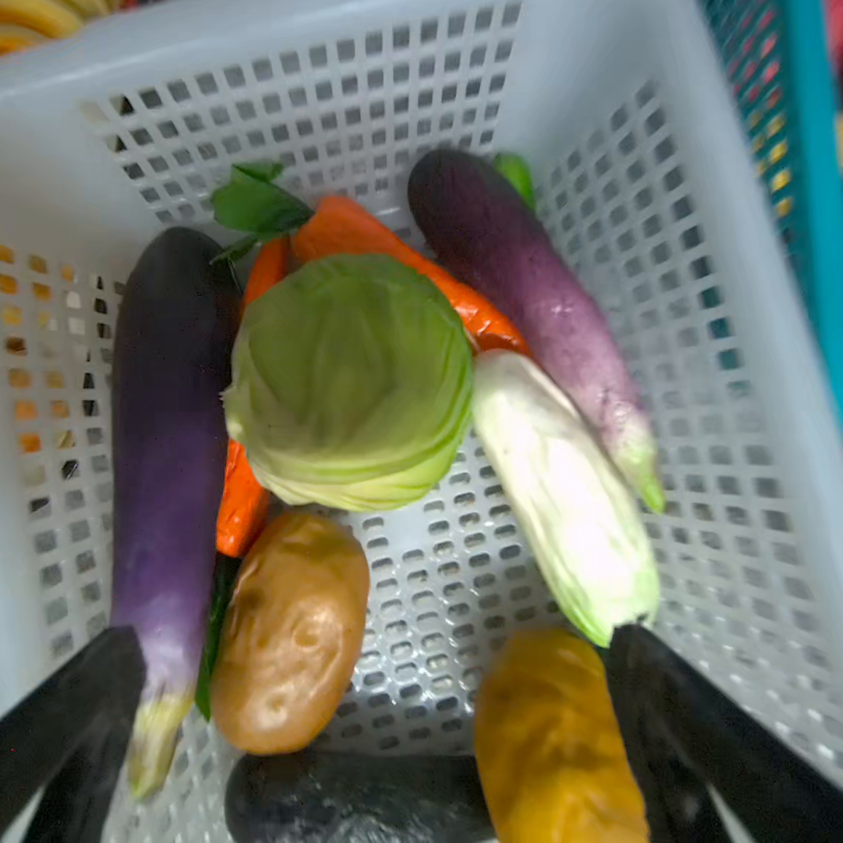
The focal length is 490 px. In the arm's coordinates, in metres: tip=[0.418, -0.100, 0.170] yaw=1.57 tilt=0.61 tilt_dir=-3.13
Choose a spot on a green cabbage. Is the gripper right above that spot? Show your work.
Green cabbage: at (346, 401)
Spot straight below the gripper: (373, 532)
Error right in the image ≈ -0.009 m
Error up in the image ≈ 0.054 m
Image right, in the arm's axes = (cos(yaw), sin(yaw)) = (cos(1.57), sin(1.57)) = (0.001, 1.000)
Image up, in the arm's axes = (-sin(yaw), cos(yaw)) = (-1.000, 0.001)
Move = error right · image right + error up · image up = -0.009 · (0.001, 1.000) + 0.054 · (-1.000, 0.001) = (-0.054, -0.009) m
New position = tip + move = (0.418, -0.100) + (-0.054, -0.009) = (0.364, -0.109) m
Length of the move = √((-0.054)² + (-0.009)²) = 0.055 m
Lined up (within 0.02 m)? 0.055 ≥ 0.02, so no
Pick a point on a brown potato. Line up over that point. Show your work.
Brown potato: at (293, 632)
Spot straight below the gripper: (373, 532)
Error right in the image ≈ -0.032 m
Error up in the image ≈ -0.027 m
Image right, in the arm's axes = (cos(yaw), sin(yaw)) = (cos(1.57), sin(1.57)) = (0.001, 1.000)
Image up, in the arm's axes = (-sin(yaw), cos(yaw)) = (-1.000, 0.001)
Move = error right · image right + error up · image up = -0.032 · (0.001, 1.000) + (-0.027) · (-1.000, 0.001) = (0.027, -0.032) m
New position = tip + move = (0.418, -0.100) + (0.027, -0.032) = (0.445, -0.132) m
Length of the move = √(0.027² + (-0.032)²) = 0.042 m
Lined up before the move (within 0.02 m)? 0.042 ≥ 0.02, so no
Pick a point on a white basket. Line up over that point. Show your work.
White basket: at (341, 70)
Spot straight below the gripper: (373, 532)
Error right in the image ≈ -0.011 m
Error up in the image ≈ 0.172 m
Image right, in the arm's axes = (cos(yaw), sin(yaw)) = (cos(1.57), sin(1.57)) = (0.001, 1.000)
Image up, in the arm's axes = (-sin(yaw), cos(yaw)) = (-1.000, 0.001)
Move = error right · image right + error up · image up = -0.011 · (0.001, 1.000) + 0.172 · (-1.000, 0.001) = (-0.172, -0.011) m
New position = tip + move = (0.418, -0.100) + (-0.172, -0.011) = (0.246, -0.111) m
Length of the move = √((-0.172)² + (-0.011)²) = 0.172 m
Lined up before the move (within 0.02 m)? 0.172 ≥ 0.02, so no
